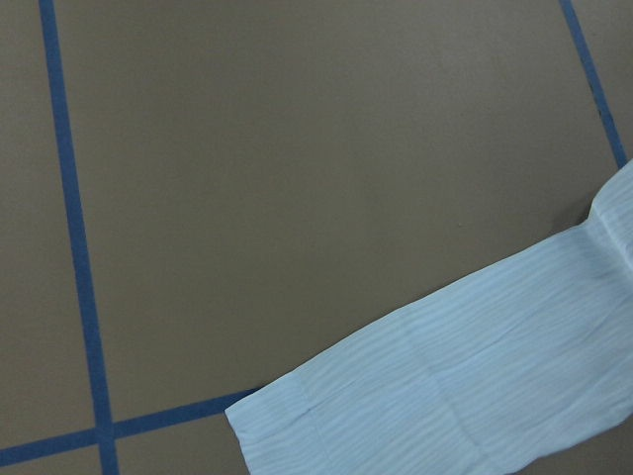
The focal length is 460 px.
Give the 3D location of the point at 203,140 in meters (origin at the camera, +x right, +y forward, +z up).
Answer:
(-0.080, 0.325, 0.070)

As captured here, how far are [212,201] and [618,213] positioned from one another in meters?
0.30

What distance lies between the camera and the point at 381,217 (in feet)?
1.07

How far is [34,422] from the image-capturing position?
281 millimetres

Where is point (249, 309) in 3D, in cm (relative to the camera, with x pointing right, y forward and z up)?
(-4.5, 30.7, -4.7)

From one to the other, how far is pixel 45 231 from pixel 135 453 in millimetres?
155

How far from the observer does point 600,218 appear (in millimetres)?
341

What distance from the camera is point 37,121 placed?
31.6cm

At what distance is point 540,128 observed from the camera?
354mm

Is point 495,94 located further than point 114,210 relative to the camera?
Yes

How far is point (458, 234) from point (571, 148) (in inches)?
4.60

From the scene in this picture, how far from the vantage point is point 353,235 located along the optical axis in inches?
12.73

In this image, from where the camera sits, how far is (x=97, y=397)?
288 millimetres

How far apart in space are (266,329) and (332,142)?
0.14 m

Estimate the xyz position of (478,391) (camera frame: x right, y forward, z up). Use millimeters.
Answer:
(109, 310, -102)

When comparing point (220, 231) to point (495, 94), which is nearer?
point (220, 231)

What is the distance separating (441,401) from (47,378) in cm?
25.3

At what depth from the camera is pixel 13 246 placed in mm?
299

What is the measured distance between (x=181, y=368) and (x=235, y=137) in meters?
0.16

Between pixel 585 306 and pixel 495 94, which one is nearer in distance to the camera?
pixel 585 306

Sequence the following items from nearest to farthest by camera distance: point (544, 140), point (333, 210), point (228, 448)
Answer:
point (228, 448), point (333, 210), point (544, 140)

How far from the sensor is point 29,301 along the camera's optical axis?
294 mm

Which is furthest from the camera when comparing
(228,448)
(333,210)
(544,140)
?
(544,140)
